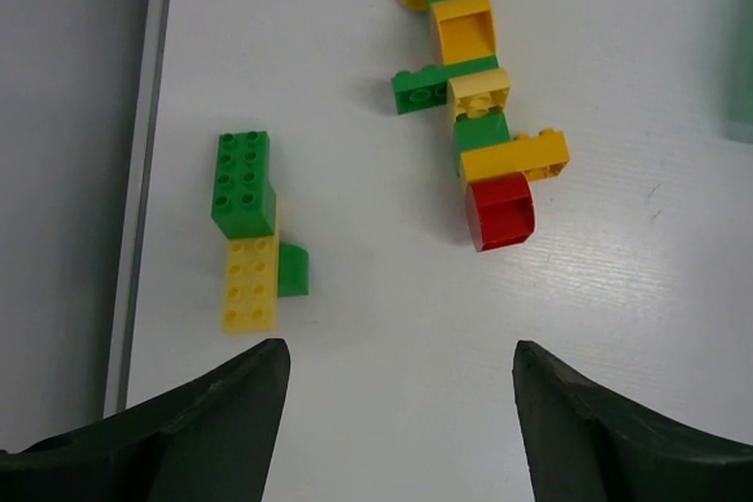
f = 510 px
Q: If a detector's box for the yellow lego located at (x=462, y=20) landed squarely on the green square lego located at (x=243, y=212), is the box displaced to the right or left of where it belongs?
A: left
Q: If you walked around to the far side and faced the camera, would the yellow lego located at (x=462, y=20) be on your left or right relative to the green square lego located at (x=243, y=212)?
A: left
